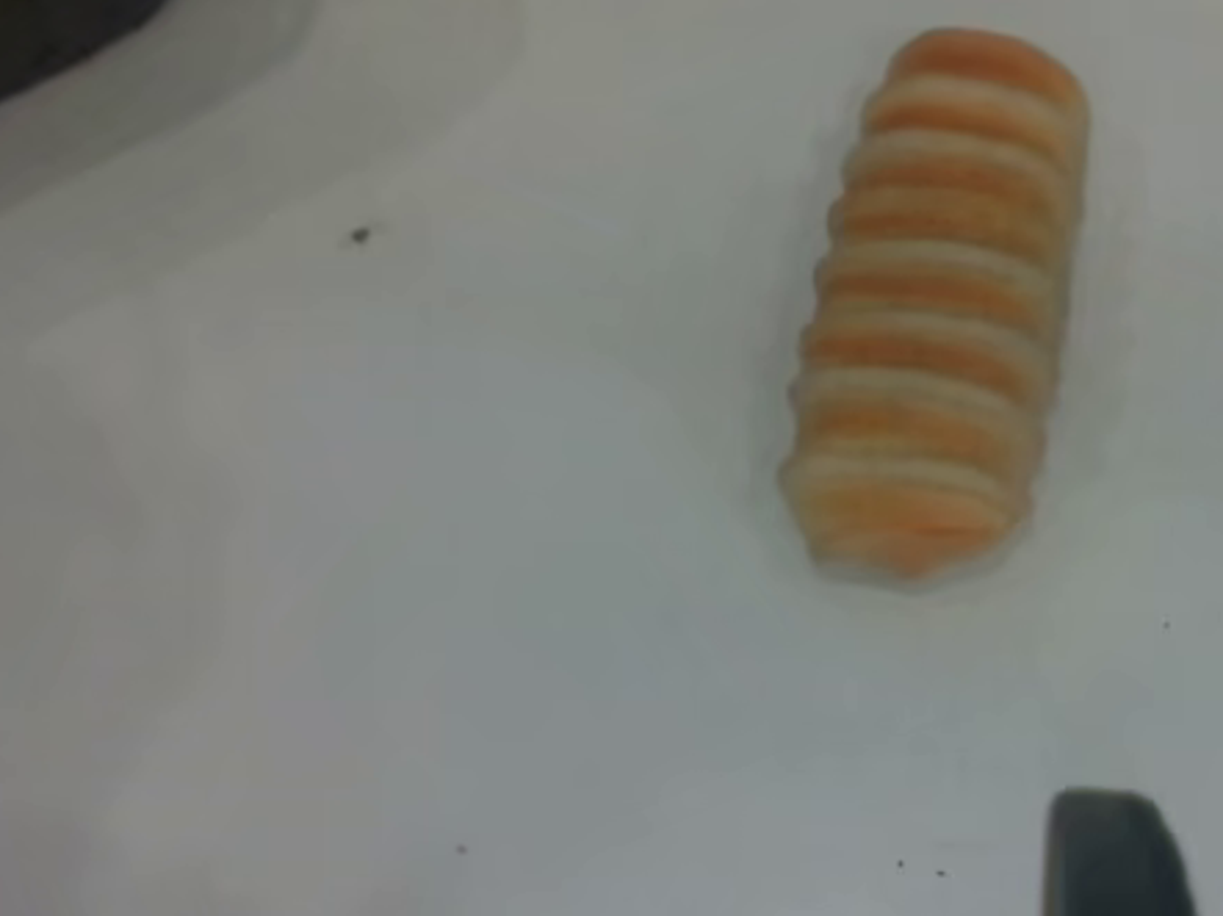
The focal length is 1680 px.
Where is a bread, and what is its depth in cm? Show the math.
Location: (925, 383)
Endpoints: (887, 571), (995, 34)
Apparent size = sqrt((995 - 887)^2 + (571 - 34)^2) = 548 px
Physical size ≈ 14.2 cm
Depth = focal length * physical size / apparent size = 1680 * 14.2 / 548 = 43.5 cm
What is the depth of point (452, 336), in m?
0.457
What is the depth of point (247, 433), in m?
0.451
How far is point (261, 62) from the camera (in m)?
0.491
